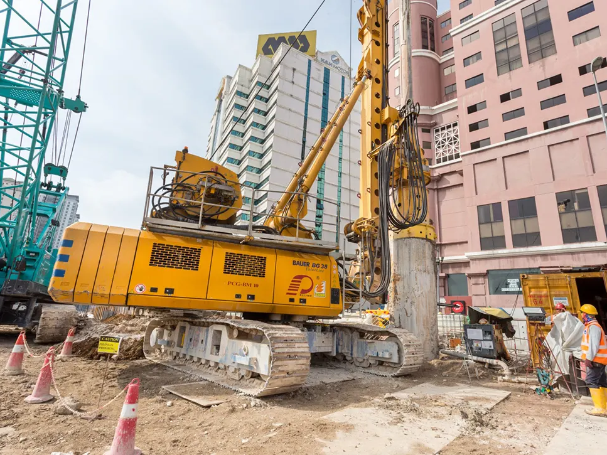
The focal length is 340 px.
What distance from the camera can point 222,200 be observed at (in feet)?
25.1

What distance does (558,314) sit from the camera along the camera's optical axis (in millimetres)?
6496

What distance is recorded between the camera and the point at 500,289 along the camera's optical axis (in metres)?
23.2

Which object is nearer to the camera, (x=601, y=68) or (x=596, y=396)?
(x=596, y=396)

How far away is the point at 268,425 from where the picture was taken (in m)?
4.24

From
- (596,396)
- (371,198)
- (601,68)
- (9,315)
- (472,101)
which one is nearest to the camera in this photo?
(596,396)

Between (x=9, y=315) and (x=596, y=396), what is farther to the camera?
(x=9, y=315)

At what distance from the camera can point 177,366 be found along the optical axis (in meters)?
7.60

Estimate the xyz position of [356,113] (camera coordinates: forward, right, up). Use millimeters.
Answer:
(68130, 10674, 22916)

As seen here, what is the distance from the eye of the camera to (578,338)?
612cm

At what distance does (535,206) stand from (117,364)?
83.3ft

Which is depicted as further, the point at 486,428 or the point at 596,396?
the point at 596,396

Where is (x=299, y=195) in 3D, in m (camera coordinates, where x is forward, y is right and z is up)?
(9.42, -0.11, 0.89)

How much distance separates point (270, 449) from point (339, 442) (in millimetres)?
762

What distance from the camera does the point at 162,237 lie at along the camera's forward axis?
6.38 m

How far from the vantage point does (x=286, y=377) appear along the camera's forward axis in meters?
5.16

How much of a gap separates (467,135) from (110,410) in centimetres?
3011

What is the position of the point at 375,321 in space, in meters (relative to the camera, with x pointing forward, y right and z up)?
(11.69, 2.51, -3.26)

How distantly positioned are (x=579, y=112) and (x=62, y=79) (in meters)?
31.2

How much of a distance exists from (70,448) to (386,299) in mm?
7025

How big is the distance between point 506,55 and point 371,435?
3280 cm

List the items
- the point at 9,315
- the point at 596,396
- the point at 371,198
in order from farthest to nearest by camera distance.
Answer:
1. the point at 9,315
2. the point at 371,198
3. the point at 596,396

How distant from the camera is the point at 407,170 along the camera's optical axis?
8949 millimetres
